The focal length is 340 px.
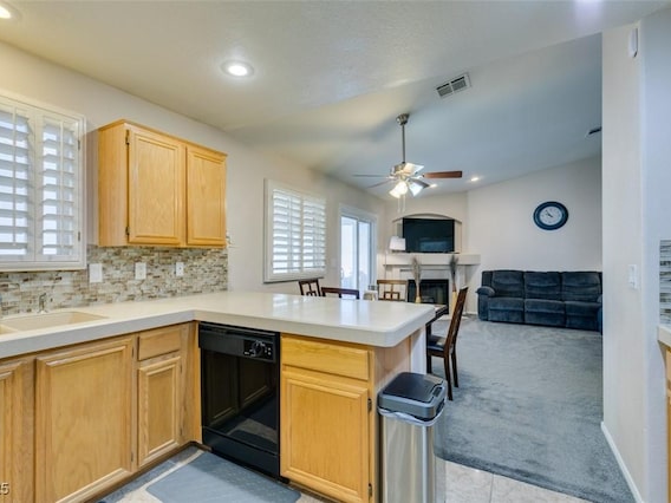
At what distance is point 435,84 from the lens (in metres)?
2.82

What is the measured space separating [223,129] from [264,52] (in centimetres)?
131

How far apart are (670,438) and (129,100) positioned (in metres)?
3.61

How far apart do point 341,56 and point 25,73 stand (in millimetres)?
1806

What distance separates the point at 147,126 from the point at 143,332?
4.61 feet

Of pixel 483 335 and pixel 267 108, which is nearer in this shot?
pixel 267 108

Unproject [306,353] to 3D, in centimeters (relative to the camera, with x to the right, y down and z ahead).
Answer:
(-15, 51, 167)

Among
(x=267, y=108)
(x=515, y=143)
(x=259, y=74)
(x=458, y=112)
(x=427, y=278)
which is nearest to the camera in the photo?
(x=259, y=74)

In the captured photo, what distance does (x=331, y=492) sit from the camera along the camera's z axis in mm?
1600

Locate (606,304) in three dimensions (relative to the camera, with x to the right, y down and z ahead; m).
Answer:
(1.84, 0.36, 2.38)

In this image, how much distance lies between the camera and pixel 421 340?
2189 millimetres

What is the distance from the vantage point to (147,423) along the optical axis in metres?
1.82

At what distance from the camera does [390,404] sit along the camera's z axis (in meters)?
1.51

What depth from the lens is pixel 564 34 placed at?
6.14 feet

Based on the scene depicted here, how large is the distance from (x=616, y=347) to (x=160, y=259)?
3.16 m

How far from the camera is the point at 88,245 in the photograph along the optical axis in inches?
82.7

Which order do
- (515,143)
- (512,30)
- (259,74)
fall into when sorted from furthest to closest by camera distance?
1. (515,143)
2. (259,74)
3. (512,30)

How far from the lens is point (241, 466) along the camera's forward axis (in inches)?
77.8

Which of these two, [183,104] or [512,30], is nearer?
[512,30]

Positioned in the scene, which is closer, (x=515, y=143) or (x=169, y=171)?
(x=169, y=171)

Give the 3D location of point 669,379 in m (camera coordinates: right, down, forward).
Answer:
(1.49, 0.58, 1.58)

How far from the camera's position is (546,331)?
5.66m

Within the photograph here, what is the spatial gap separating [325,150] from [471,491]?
3408 mm
